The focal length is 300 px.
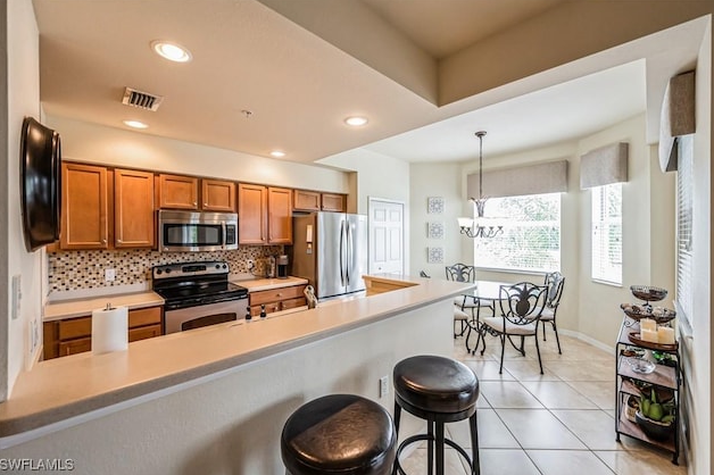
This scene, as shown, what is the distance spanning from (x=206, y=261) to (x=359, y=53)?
2.85 m

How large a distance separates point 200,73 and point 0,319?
1462 millimetres

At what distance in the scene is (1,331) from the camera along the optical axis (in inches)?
30.2

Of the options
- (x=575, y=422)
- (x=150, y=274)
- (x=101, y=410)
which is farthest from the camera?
(x=150, y=274)

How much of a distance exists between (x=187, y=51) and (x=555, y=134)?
424 cm

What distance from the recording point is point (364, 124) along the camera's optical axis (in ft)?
8.14

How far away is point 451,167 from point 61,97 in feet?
16.6

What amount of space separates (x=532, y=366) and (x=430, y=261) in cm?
242

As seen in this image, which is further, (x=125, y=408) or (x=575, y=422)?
(x=575, y=422)

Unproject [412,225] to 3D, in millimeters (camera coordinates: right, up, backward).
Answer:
(992, 215, -5359)

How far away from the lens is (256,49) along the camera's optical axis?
1.45 m

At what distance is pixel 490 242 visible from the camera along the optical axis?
5.16 m

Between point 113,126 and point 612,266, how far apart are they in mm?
5605

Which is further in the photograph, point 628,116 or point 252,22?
point 628,116

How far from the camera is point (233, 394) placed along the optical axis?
3.64 feet

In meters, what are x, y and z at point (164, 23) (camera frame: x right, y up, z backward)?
(-0.82, 0.92, -1.28)

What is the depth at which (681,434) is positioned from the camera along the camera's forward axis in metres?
1.93

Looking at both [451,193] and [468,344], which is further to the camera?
[451,193]

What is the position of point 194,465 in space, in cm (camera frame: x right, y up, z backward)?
(-55, -77, -101)

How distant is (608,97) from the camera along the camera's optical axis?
2837 millimetres

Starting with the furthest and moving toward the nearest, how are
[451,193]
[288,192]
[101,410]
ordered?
[451,193]
[288,192]
[101,410]

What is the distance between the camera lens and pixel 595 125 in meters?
3.58

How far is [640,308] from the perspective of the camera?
7.35 feet
